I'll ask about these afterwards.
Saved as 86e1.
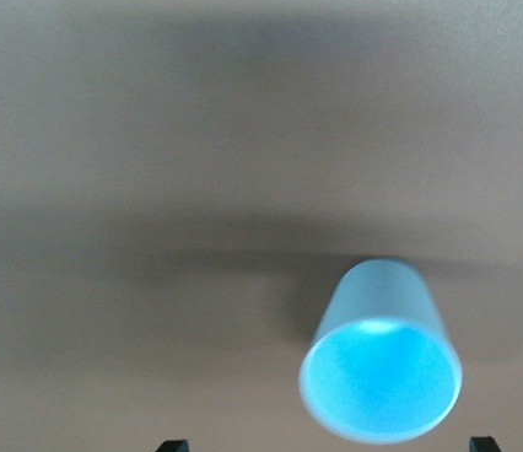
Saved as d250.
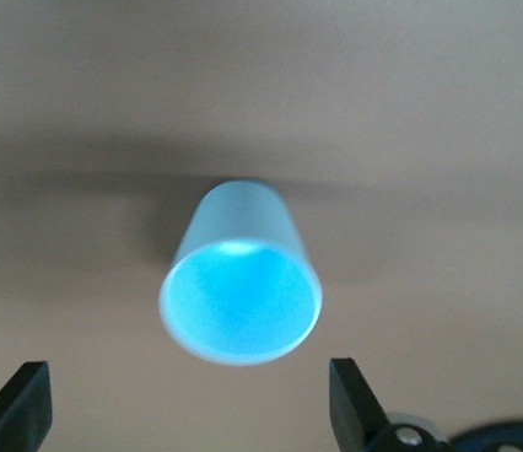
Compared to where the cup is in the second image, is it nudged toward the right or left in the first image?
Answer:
right
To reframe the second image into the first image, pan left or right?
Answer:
left
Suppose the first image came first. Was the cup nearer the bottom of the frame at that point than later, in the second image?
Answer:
yes
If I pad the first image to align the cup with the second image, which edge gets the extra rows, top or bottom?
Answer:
bottom
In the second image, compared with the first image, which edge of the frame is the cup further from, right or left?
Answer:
right
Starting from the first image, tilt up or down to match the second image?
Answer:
down
